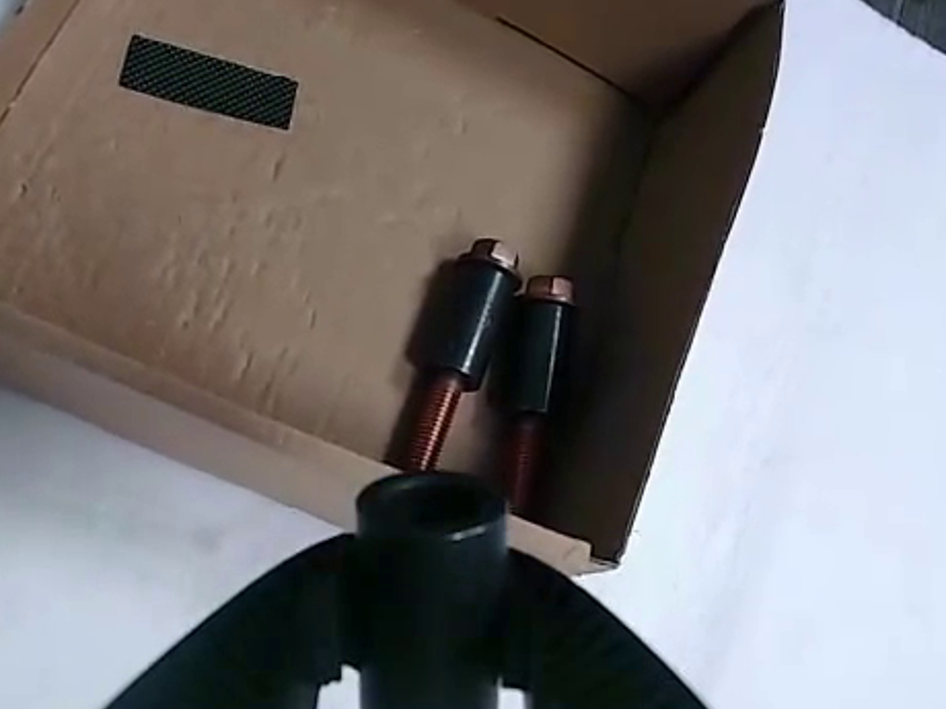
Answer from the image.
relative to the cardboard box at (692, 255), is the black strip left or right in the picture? left
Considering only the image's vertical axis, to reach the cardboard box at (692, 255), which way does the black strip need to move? down
